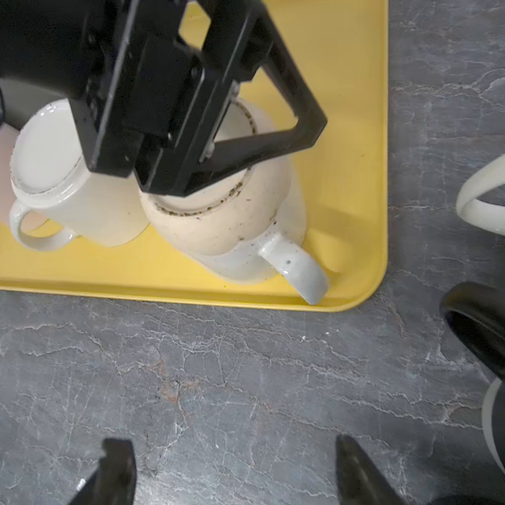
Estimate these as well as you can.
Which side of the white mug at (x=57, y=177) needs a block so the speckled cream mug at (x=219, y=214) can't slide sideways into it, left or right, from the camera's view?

right

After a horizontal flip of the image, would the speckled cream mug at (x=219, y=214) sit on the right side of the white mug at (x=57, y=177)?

no

